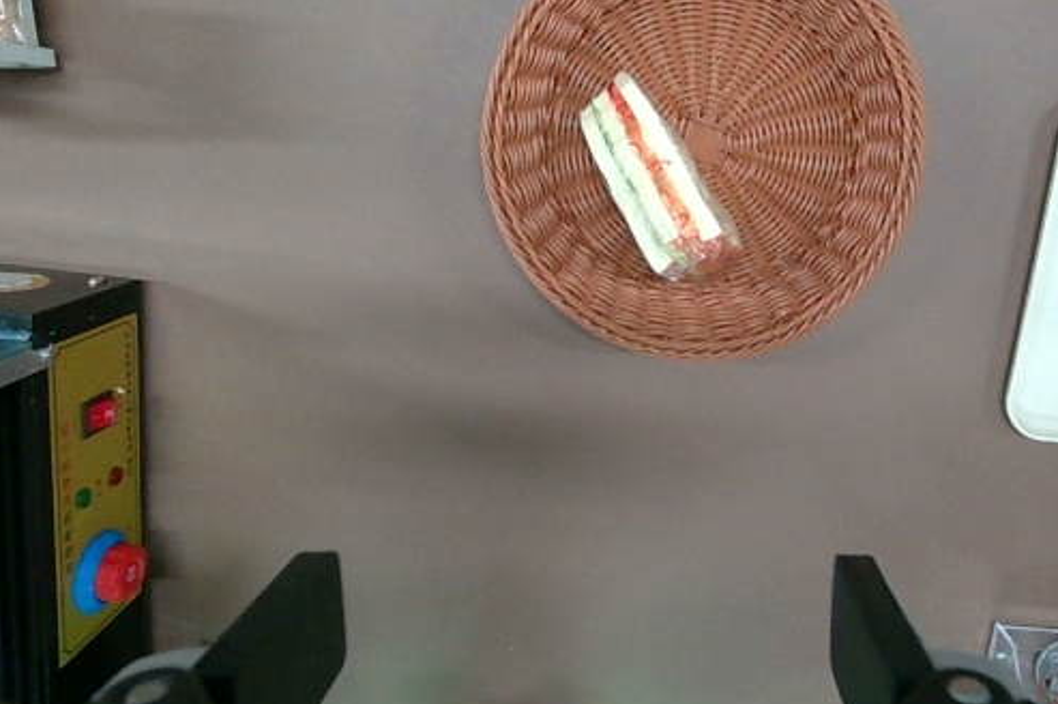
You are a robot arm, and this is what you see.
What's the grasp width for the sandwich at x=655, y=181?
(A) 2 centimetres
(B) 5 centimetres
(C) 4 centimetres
(B) 5 centimetres
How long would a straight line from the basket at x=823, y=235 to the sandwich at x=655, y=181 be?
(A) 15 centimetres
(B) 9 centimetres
(A) 15 centimetres
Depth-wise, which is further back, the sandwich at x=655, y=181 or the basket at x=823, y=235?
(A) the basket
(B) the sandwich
(A) the basket
